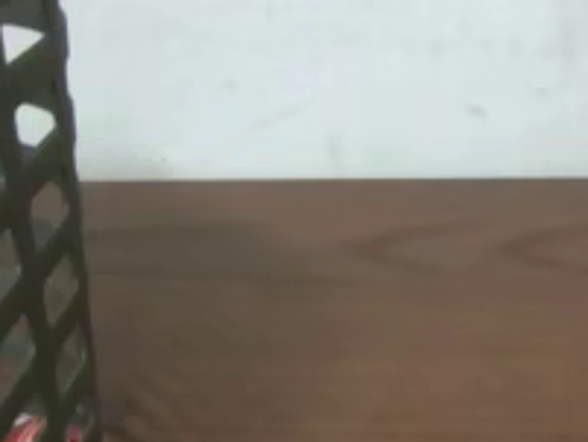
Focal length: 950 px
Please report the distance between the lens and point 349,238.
546 mm.

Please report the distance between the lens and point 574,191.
580 mm.

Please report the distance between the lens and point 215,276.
521 mm.

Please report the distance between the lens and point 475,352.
432 mm.

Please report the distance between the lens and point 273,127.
607 mm.

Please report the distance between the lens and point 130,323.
485 mm.

